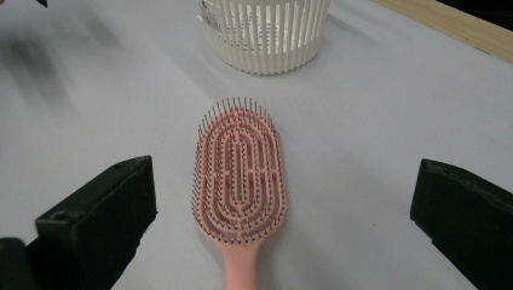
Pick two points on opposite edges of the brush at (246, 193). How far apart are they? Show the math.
Actual size ≈ 7.5 cm
Endpoints: (191, 201), (283, 188)
Size in pixels = √((283 - 191)² + (201 - 188)²) = 93 px
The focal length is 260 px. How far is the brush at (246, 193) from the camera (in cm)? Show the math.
Depth = focal length · actual size / size in pixels = 260 · 7.5 / 93 = 21.0 cm
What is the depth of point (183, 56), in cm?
31.8
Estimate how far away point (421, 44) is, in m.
0.303
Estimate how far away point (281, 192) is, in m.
0.207
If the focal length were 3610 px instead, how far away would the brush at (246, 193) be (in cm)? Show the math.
Depth = focal length · actual size / size in pixels = 3610 · 7.5 / 93 = 291.1 cm
